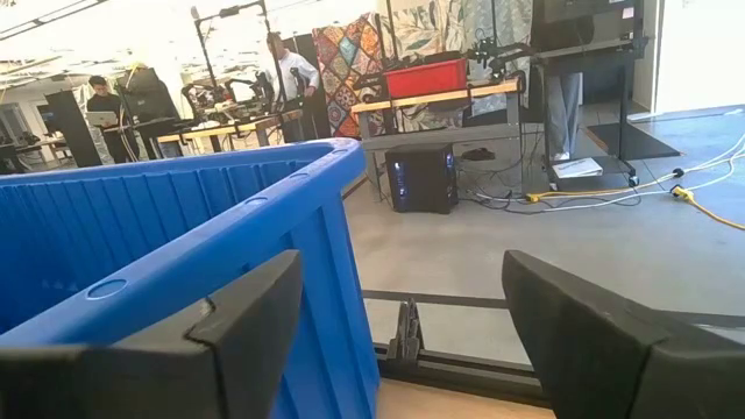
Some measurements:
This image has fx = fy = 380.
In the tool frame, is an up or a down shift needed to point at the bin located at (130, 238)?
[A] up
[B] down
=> [B] down
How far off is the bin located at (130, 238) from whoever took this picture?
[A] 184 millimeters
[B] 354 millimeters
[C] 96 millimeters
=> [B] 354 millimeters
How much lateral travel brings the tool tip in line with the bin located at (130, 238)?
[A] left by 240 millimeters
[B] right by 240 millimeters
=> [A] left by 240 millimeters
